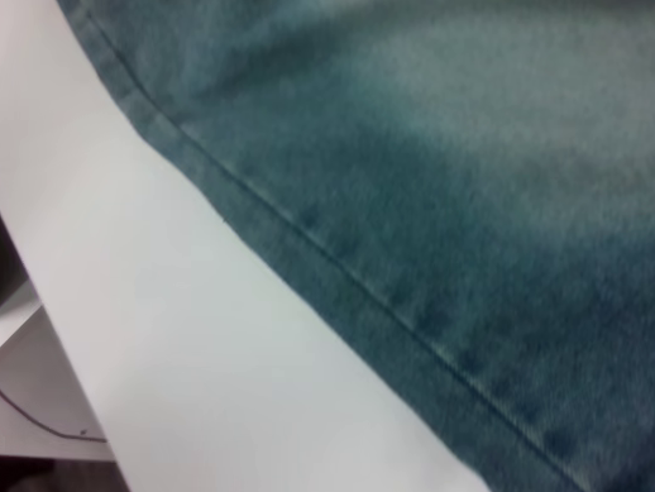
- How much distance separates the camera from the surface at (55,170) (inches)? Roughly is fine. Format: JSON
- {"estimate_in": 15}
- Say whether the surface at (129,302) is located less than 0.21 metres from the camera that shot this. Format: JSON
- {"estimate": false}
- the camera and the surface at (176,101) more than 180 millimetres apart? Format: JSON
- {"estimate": true}
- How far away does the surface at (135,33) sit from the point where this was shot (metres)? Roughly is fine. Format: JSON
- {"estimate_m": 0.38}
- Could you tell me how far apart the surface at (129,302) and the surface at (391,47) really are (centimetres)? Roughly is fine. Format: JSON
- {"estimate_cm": 15}
